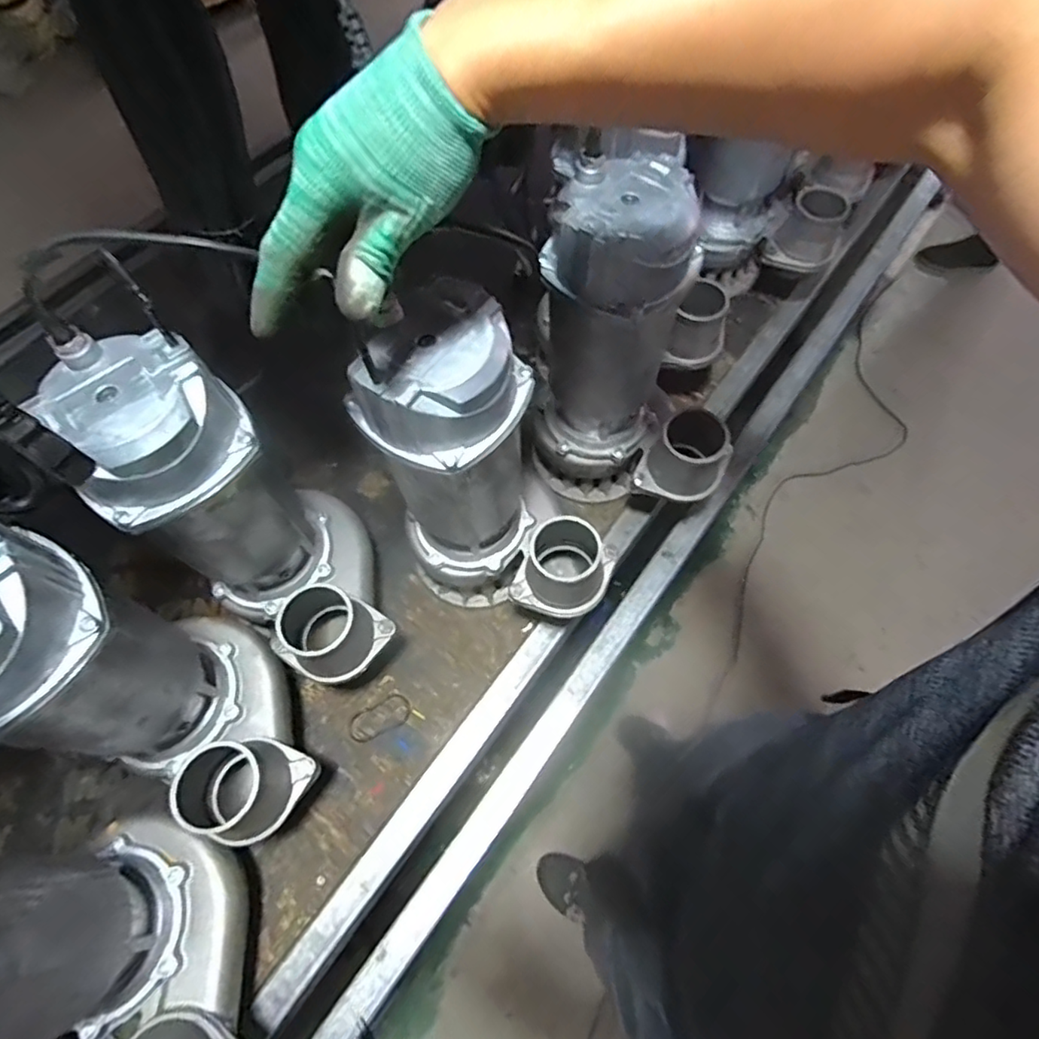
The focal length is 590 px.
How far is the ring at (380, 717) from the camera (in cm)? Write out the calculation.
Edges: (349, 733), (410, 703)
Actual span ≈ 7.8 cm
Span in pixels = √((410 − 349)² + (733 − 703)²) = 68 px
Depth = focal length × actual span / span in pixels = 590 × 7.8 / 68 = 67.7 cm
